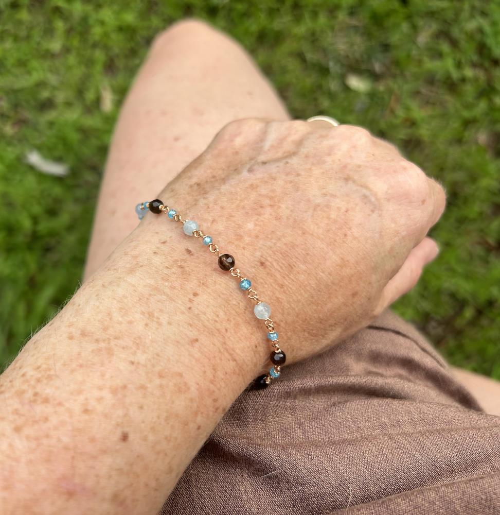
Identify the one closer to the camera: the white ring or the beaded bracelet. beaded bracelet
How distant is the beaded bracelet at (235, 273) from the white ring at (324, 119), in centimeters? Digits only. 8.3
